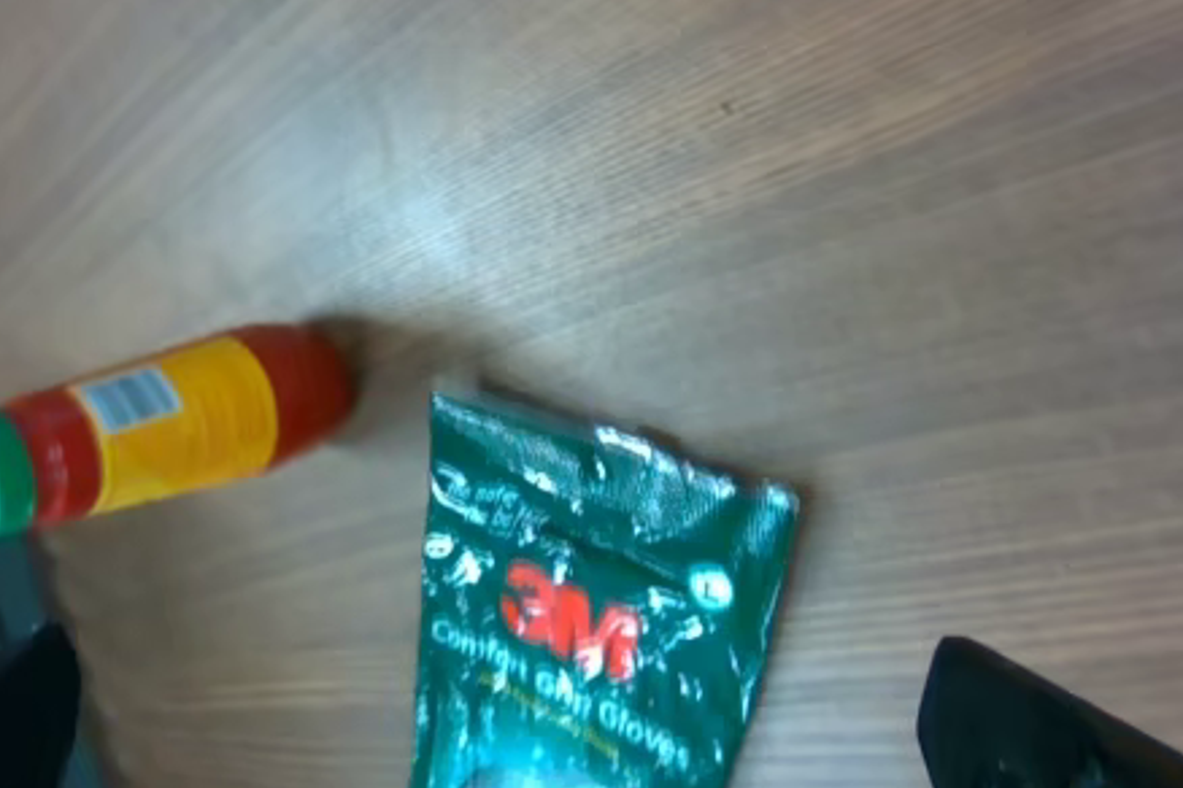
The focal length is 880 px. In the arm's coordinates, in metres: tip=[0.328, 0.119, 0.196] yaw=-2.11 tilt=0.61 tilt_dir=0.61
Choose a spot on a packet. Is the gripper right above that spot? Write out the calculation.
Packet: pixel (606, 549)
Going straight down, the gripper lands at: (864, 366)
Error right in the image ~ -0.077 m
Error up in the image ~ -0.073 m
Image right, in the arm's axes = (cos(yaw), sin(yaw)) = (cos(-2.11), sin(-2.11)) = (-0.513, -0.858)
Image up, in the arm's axes = (-sin(yaw), cos(yaw)) = (0.858, -0.513)
Move = error right * image right + error up * image up = -0.077 * (-0.513, -0.858) + (-0.073) * (0.858, -0.513) = (-0.023, 0.104) m
New position = tip + move = (0.328, 0.119) + (-0.023, 0.104) = (0.305, 0.223) m
Distance to move = sqrt((-0.023)**2 + 0.104**2) = 0.107 m
Lined up (within 0.02 m)? 0.107 >= 0.02, so no
